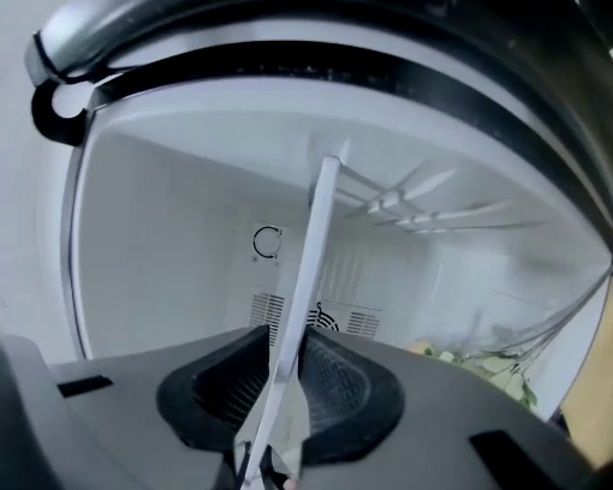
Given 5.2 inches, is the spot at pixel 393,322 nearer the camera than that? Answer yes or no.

No.

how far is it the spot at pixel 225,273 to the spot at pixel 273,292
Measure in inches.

2.9

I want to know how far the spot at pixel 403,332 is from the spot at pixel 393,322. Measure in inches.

1.0

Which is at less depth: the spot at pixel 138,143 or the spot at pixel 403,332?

spot at pixel 138,143

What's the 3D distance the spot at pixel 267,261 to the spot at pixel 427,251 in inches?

9.3

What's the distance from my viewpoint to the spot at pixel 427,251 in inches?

9.9

